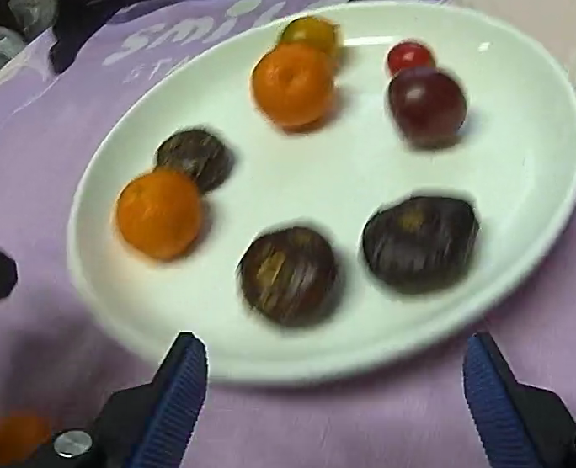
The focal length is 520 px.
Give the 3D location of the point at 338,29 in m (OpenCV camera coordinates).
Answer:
(0.031, -0.131, 0.312)

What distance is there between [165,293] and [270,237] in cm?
6.5

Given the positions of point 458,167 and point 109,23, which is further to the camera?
point 109,23

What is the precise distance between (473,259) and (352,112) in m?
0.12

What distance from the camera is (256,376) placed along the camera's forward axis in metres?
0.16

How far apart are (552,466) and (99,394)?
0.652 feet

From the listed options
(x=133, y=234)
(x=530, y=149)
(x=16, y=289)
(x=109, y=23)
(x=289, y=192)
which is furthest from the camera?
(x=109, y=23)

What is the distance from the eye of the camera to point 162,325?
0.703 feet

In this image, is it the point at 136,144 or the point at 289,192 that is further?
the point at 136,144

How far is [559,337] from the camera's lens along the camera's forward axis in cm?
16.8

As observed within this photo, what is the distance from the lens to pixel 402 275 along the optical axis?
0.601 ft

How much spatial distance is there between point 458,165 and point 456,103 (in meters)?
0.03

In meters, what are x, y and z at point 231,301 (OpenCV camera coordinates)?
(-0.025, 0.029, 0.221)

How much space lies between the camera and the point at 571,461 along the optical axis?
0.07 meters

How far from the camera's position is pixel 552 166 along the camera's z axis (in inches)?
7.64

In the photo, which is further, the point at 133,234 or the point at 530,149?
the point at 133,234

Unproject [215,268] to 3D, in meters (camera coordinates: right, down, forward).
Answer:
(-0.034, 0.016, 0.237)

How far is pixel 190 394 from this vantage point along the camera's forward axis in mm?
109

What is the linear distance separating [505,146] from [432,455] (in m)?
0.14

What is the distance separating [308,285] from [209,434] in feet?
0.23

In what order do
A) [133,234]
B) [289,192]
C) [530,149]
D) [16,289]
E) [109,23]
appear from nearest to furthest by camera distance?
[530,149]
[133,234]
[289,192]
[16,289]
[109,23]

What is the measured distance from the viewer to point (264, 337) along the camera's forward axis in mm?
202

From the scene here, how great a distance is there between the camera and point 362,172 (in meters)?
0.25
